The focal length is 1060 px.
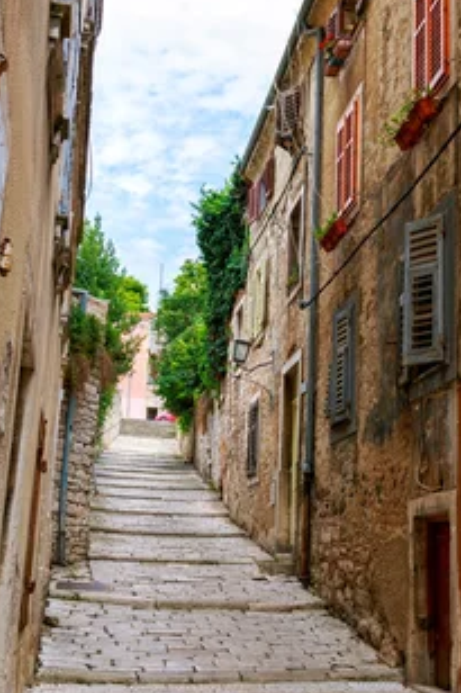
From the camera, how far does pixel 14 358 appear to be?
4901 mm

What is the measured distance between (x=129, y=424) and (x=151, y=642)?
113 ft

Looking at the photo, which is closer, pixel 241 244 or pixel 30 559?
pixel 30 559

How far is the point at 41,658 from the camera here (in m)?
9.59

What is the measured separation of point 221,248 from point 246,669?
14.9 m

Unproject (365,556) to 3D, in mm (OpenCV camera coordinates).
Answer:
(1417, 2188, 11229)

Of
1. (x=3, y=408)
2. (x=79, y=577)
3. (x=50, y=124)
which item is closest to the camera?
(x=3, y=408)

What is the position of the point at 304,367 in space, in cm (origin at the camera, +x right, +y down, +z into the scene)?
(105, 30, 1503)

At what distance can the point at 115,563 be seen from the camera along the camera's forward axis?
595 inches

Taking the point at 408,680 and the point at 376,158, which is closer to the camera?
the point at 408,680

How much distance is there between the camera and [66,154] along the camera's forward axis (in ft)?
29.5

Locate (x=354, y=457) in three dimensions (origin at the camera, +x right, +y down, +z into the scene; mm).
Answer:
(1403, 1251, 12059)

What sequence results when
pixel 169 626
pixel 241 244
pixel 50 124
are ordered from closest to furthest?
pixel 50 124
pixel 169 626
pixel 241 244

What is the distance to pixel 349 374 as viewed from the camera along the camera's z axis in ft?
40.3

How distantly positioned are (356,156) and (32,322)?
7.57m

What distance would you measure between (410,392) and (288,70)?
9271 millimetres

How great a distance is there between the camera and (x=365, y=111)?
42.0 feet

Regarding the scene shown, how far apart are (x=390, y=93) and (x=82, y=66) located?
3.62 m

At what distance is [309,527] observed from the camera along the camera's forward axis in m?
14.1

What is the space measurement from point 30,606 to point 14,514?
251 cm

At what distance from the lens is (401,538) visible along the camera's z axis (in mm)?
10017

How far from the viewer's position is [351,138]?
13.2 m

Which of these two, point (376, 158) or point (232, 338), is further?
point (232, 338)
